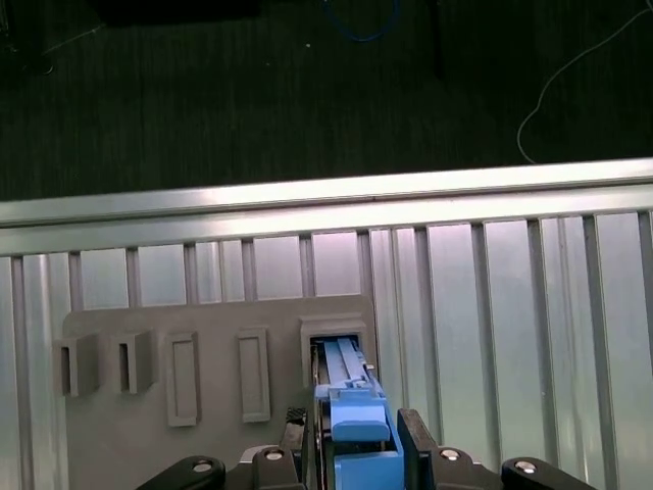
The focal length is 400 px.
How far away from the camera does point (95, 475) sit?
26.4 centimetres

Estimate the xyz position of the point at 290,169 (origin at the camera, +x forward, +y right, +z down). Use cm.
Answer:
(110.3, -10.0, -21.9)

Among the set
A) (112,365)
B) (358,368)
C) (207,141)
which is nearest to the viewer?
(358,368)

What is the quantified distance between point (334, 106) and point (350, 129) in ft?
0.252

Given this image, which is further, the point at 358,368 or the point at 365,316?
the point at 365,316

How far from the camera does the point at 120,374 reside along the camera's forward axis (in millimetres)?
247

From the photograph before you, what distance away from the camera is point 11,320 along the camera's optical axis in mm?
270

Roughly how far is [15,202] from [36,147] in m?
1.033

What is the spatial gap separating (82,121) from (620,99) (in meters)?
1.512

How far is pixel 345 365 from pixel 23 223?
244 mm

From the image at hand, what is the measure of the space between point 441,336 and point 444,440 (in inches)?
2.82

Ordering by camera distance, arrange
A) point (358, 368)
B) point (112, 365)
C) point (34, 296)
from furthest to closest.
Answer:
point (34, 296)
point (112, 365)
point (358, 368)

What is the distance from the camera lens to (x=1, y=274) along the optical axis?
27.1 centimetres

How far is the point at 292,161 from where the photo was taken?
3.621ft

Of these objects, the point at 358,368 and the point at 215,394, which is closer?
the point at 358,368

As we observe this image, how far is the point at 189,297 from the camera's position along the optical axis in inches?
10.72

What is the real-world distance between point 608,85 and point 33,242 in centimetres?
140.7

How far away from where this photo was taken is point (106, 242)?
0.273 metres

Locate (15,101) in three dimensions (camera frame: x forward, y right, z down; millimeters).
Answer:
(1090, -849, -406)

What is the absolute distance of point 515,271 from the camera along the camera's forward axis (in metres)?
0.280

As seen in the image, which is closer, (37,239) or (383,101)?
(37,239)

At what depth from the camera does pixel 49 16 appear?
1.096 meters

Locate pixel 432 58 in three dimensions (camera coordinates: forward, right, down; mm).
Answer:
(1123, 295, -536)
